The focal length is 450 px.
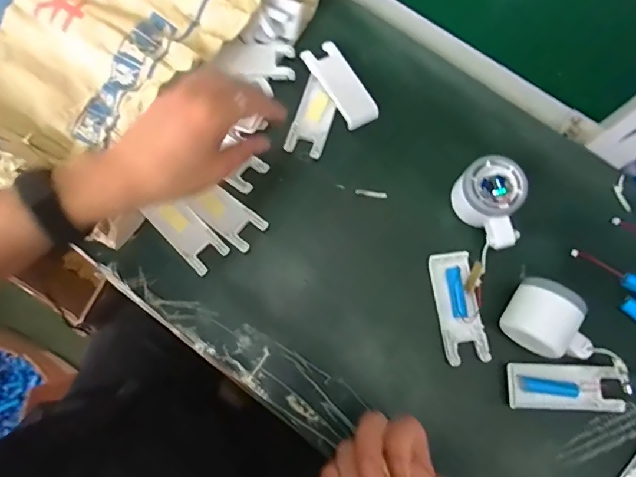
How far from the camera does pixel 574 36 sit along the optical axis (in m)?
0.634

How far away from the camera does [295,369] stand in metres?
0.430

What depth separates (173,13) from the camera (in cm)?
47.3

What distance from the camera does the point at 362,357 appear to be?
452 mm

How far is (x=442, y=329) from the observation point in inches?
17.23

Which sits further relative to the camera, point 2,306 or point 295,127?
point 2,306

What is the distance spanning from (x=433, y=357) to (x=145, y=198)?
30.2 centimetres

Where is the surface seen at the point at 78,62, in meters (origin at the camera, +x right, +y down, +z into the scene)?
(-0.250, -0.184, 0.462)

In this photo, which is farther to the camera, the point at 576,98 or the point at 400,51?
the point at 576,98

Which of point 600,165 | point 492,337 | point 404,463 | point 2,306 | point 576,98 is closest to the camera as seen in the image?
point 404,463

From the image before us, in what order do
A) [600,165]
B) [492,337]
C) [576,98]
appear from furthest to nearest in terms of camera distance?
[576,98] > [600,165] > [492,337]

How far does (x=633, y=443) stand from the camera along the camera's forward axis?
0.417 meters

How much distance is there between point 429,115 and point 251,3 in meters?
0.227

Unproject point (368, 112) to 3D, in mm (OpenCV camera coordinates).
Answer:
(55, -138, 487)

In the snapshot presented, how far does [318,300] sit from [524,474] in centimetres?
24.9

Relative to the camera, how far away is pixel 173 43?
0.460 meters

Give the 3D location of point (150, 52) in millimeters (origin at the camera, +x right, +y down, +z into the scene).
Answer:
(-173, -192, 458)

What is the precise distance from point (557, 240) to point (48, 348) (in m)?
1.278

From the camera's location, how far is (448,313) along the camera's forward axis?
17.33 inches

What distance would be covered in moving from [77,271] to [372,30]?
3.437 ft

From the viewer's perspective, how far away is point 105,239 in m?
0.427

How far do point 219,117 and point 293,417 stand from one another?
0.277 metres
